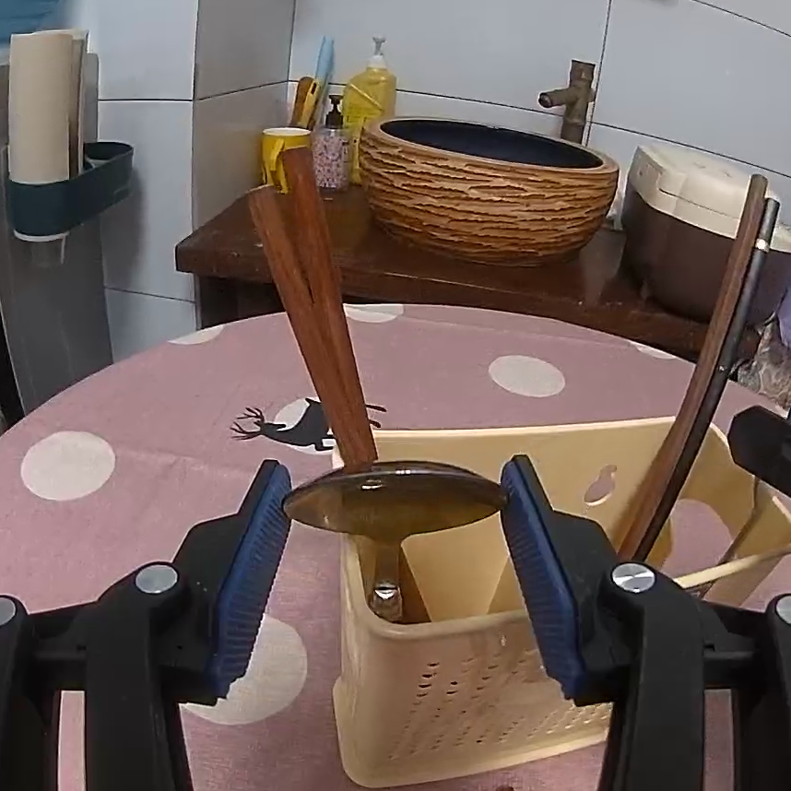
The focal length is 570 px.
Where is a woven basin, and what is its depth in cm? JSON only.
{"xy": [488, 188], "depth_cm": 65.0}
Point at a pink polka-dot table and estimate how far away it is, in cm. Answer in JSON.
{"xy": [137, 444], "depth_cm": 36.4}
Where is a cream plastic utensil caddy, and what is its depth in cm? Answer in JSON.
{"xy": [469, 685], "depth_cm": 13.4}
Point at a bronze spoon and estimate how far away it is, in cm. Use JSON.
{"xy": [396, 501], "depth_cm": 11.0}
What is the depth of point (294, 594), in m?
0.279
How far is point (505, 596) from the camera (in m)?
0.207
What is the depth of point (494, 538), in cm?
19.6
